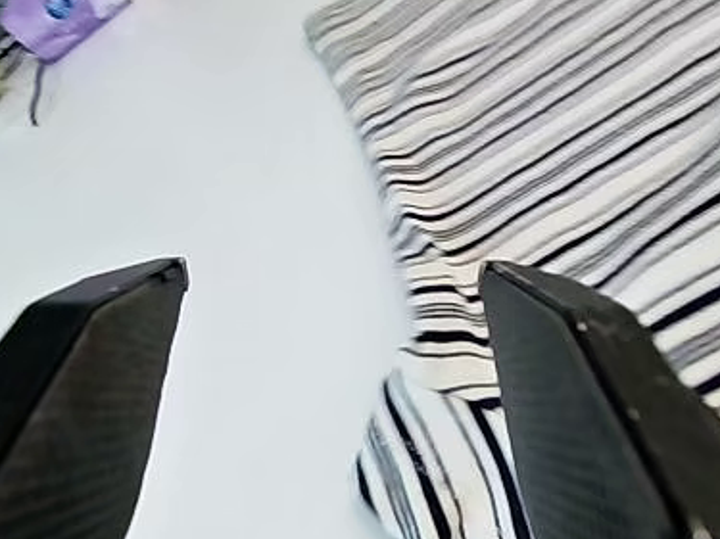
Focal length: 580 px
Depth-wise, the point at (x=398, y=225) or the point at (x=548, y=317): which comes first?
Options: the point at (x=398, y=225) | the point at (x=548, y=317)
the point at (x=548, y=317)

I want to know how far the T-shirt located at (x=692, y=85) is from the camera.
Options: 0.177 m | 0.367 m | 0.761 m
0.177 m

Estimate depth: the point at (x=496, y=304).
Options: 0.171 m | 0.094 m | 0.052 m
0.094 m

